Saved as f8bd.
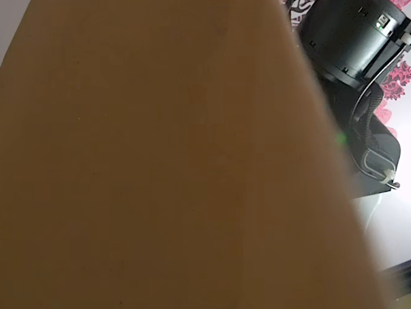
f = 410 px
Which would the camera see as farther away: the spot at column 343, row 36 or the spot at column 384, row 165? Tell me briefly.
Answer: It's the spot at column 384, row 165.
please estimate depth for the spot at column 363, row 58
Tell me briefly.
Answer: I'd say 26.3cm.
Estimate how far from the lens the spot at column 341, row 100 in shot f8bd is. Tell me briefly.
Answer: I'd say 28.9cm.
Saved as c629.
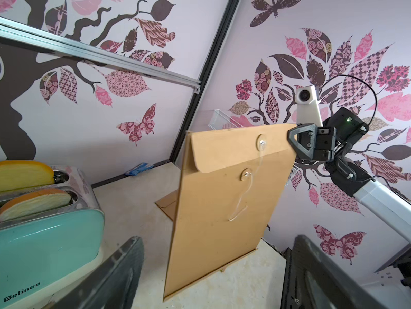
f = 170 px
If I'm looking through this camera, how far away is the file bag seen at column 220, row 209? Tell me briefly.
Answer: 26.7cm.
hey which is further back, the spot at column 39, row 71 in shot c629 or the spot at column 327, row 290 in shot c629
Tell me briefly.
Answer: The spot at column 39, row 71 in shot c629.
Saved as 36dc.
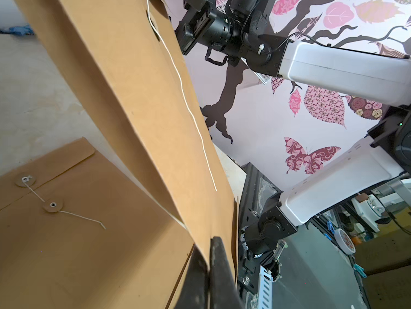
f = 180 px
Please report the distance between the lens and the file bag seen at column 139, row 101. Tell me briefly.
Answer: Maybe 6.8cm.
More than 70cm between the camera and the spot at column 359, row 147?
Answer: no
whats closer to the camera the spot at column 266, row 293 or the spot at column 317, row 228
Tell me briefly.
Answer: The nearer one is the spot at column 266, row 293.
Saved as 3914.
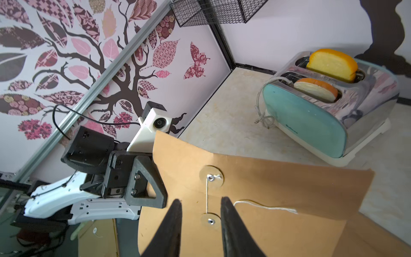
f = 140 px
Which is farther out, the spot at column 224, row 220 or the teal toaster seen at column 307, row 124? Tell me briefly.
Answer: The teal toaster seen at column 307, row 124, by depth.
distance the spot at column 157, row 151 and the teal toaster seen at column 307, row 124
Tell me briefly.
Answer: Best guess: 39.3cm.
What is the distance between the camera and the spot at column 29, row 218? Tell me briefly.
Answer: Roughly 35.7cm from the viewpoint.
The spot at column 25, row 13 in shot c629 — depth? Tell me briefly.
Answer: It's 33.3cm away.
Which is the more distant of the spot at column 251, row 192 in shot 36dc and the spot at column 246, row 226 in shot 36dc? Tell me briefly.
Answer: The spot at column 251, row 192 in shot 36dc, I'd say.
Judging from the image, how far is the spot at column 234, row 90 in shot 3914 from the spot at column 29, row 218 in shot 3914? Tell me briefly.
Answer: Close to 82.9cm.
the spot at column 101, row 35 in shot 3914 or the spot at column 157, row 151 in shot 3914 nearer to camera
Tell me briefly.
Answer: The spot at column 157, row 151 in shot 3914, by the look of it.
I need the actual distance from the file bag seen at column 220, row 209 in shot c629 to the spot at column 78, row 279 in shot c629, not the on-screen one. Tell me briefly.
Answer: I'd say 39.4cm.
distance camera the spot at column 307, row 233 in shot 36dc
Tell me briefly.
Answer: 65.9cm, roughly.
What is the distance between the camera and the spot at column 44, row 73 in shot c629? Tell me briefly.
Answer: Estimated at 40.9cm.
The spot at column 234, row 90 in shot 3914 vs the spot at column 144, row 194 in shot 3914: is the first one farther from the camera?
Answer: yes
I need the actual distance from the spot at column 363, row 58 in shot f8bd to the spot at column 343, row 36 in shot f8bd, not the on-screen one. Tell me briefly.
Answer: 2.0cm or so.
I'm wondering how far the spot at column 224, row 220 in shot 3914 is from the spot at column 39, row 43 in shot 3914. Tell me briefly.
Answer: Estimated: 71.0cm.
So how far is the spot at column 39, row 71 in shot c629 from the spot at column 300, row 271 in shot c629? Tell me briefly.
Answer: It's about 56.9cm.
